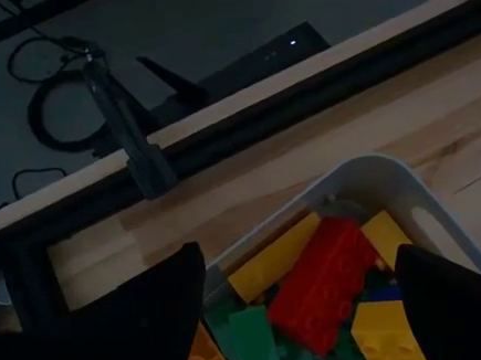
(1) How wide do my fingers need to spread to hold the red brick (centimetres)? Digits only.
Solution: 3.3
(2) How long is the red brick please (centimetres)? Digits only.
Solution: 6.5
(3) Estimate depth: the red brick. (Unit: centimetres) Digits only.
Solution: 17.3
